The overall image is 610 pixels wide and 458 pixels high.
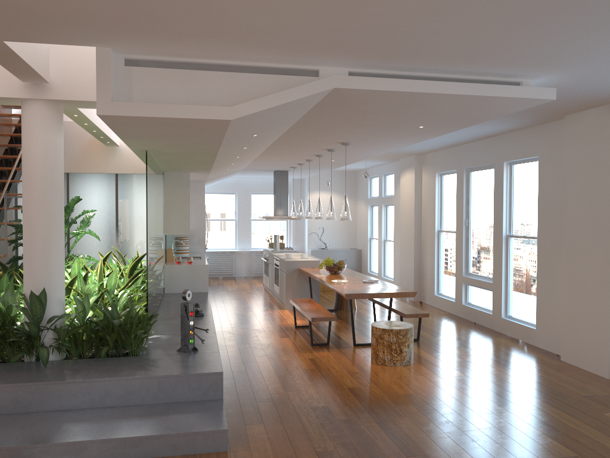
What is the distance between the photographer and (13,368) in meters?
4.25

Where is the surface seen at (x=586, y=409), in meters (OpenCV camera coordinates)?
(2.34, 1.50, 4.39)

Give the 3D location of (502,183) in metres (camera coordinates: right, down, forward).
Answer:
(2.70, -0.62, 7.21)

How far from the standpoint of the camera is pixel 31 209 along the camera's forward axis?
4.45 meters

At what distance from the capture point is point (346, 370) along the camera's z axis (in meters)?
5.47

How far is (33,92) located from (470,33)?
3481 millimetres

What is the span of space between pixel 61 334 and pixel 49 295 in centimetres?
35

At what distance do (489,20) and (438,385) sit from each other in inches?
132

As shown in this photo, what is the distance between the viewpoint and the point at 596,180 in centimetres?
536

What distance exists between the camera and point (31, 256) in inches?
176

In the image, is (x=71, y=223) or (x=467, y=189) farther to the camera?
(x=467, y=189)

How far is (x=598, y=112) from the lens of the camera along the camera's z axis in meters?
5.32

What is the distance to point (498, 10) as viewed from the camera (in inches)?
111

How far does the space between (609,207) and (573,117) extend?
1108mm

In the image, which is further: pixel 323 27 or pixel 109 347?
pixel 109 347

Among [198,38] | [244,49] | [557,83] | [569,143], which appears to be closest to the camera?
[198,38]

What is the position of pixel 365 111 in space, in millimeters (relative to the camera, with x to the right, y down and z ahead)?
(535, -1036, 4677)

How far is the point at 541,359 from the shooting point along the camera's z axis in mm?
5897

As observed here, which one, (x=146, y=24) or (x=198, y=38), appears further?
(x=198, y=38)

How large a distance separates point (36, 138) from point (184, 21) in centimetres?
218

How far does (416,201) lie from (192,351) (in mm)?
6089

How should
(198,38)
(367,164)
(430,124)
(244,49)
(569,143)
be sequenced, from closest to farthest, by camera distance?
(198,38), (244,49), (430,124), (569,143), (367,164)

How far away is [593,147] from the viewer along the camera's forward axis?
5397 millimetres
